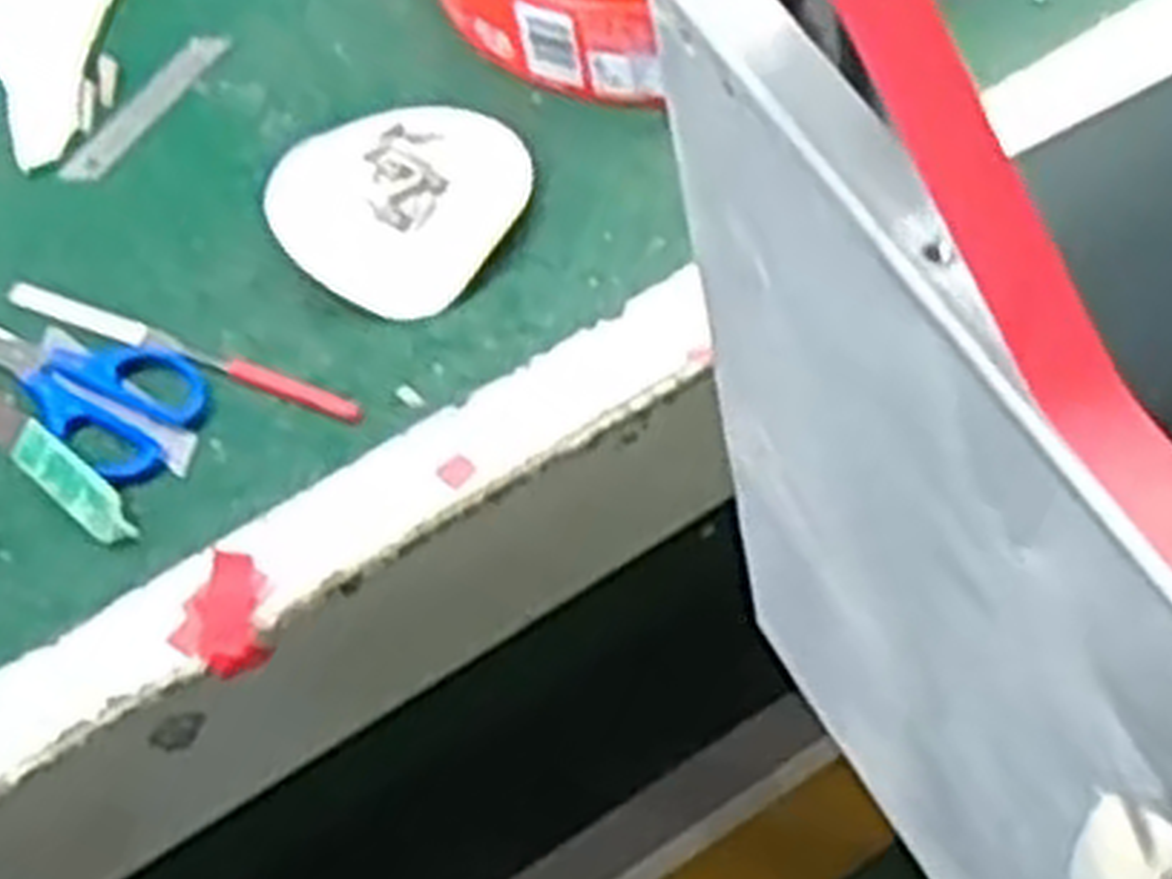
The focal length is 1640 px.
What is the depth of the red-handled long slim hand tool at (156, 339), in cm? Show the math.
Edges: (8, 290), (361, 412)
Real span across the view ≈ 16.0 cm
Apparent span = √((361 − 8)² + (412 − 290)²) = 373 px
Distance from the camera = focal length × real span ÷ apparent span = 1640 × 16.0 ÷ 373 = 70.3 cm
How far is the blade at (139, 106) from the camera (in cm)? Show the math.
Edges: (70, 182), (216, 36)
Real span across the view ≈ 9.8 cm
Apparent span = √((216 − 70)² + (182 − 36)²) = 206 px
Distance from the camera = focal length × real span ÷ apparent span = 1640 × 9.8 ÷ 206 = 78.0 cm
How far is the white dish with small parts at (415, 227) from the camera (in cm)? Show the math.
Edges: (262, 198), (533, 196)
Real span across the view ≈ 12.1 cm
Apparent span = √((533 − 262)² + (198 − 196)²) = 271 px
Distance from the camera = focal length × real span ÷ apparent span = 1640 × 12.1 ÷ 271 = 73.2 cm
